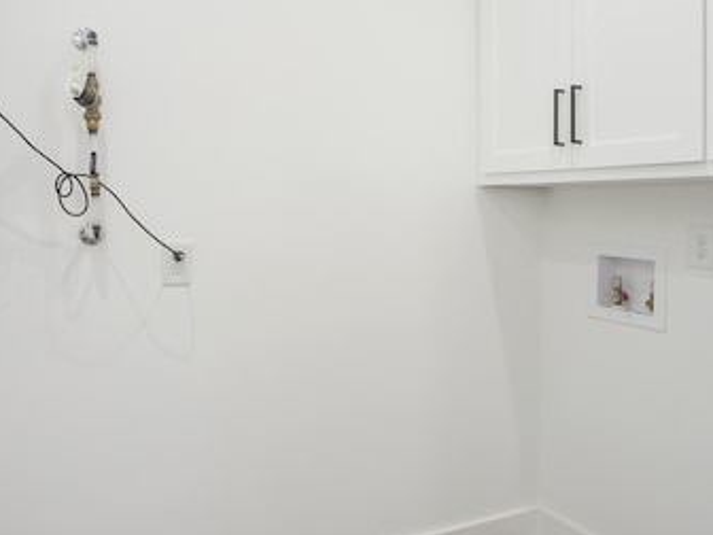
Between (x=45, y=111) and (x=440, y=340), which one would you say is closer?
(x=45, y=111)

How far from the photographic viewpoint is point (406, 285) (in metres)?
2.11

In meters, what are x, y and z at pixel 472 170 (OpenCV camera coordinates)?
(0.42, -0.36, 2.20)

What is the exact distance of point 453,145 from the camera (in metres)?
2.15

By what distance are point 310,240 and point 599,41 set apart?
105cm

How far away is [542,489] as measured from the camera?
243 centimetres

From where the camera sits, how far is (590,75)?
1760 mm

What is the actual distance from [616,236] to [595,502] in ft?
3.05

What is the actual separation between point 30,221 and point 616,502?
2.06 m

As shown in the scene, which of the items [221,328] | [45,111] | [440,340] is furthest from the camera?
[440,340]

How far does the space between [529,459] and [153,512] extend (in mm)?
1401

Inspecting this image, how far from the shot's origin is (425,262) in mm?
2135

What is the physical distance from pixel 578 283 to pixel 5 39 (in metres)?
2.00

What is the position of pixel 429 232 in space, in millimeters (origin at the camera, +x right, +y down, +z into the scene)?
(252, -133, 2130)

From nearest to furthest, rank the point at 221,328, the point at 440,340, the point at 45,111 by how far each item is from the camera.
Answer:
the point at 45,111 < the point at 221,328 < the point at 440,340

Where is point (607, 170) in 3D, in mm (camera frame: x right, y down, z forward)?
(721, -287, 1759)

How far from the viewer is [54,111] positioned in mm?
1543

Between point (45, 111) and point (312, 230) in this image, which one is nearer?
point (45, 111)

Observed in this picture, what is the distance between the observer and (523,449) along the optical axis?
2402 mm

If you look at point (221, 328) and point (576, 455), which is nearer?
point (221, 328)

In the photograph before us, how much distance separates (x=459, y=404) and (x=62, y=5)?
183 cm

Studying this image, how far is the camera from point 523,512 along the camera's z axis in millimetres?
2399

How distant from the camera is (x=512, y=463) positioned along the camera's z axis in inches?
93.6
